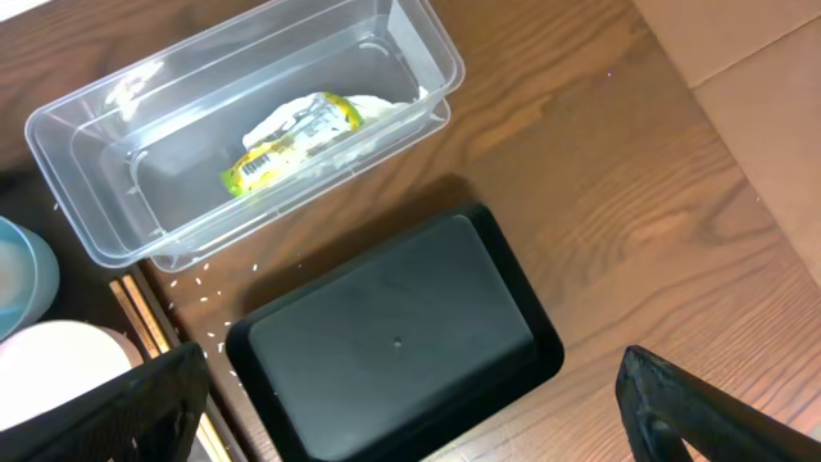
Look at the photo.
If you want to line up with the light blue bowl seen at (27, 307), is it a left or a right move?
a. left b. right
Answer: a.
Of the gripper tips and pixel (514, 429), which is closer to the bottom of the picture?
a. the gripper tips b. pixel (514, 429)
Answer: b.
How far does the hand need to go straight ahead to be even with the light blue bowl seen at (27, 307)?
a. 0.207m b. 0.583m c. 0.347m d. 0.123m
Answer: a.
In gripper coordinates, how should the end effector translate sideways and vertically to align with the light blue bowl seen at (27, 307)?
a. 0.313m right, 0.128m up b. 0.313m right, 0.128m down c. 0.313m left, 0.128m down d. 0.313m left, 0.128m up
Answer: c.
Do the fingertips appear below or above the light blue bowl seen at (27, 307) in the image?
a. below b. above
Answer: a.
